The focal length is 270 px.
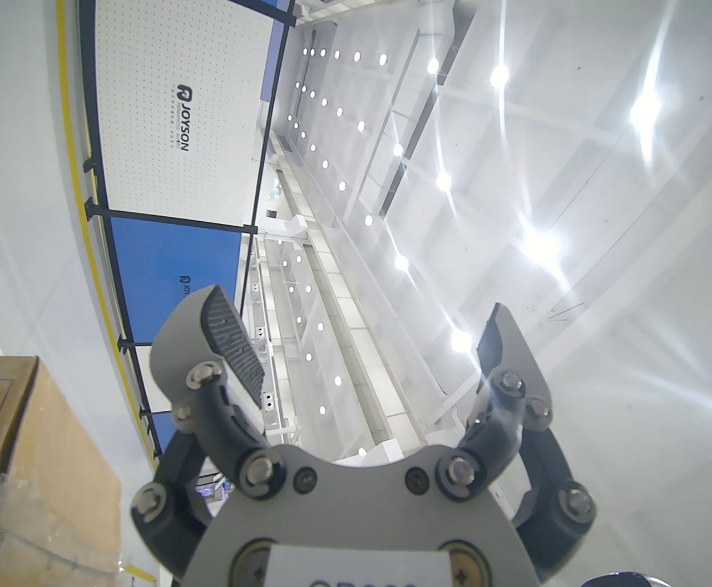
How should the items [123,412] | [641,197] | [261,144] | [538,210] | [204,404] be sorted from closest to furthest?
[204,404] → [261,144] → [123,412] → [641,197] → [538,210]

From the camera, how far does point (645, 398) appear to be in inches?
133.95

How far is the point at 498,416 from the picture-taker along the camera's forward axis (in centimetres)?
7.0

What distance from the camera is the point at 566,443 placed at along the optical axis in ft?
13.43

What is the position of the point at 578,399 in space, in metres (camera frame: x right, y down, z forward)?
(3.380, 1.688, 4.040)

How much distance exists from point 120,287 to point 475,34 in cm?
736.7

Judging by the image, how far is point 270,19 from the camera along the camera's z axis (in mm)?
1488

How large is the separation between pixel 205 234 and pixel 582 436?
5.76 m

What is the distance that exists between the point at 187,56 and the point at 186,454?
2.23 m

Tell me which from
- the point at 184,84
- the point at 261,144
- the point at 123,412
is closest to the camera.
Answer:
the point at 184,84

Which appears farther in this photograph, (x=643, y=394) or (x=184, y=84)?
(x=643, y=394)

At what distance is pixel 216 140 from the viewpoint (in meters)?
1.78

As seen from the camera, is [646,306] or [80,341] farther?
[646,306]

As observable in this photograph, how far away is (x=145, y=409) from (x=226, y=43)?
12.741 ft

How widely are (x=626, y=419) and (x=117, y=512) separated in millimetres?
5465

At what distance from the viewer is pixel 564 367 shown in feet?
13.85

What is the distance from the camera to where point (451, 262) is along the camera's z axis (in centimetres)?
570.1

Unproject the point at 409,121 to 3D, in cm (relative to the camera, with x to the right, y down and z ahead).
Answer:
(110.5, -428.5, 650.6)

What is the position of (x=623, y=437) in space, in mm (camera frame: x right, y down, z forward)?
(3778, 2109, 3553)

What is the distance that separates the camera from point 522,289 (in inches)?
186.61

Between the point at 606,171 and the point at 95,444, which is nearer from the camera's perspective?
the point at 95,444

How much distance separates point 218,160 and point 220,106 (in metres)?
0.34

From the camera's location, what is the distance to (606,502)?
141.37 inches
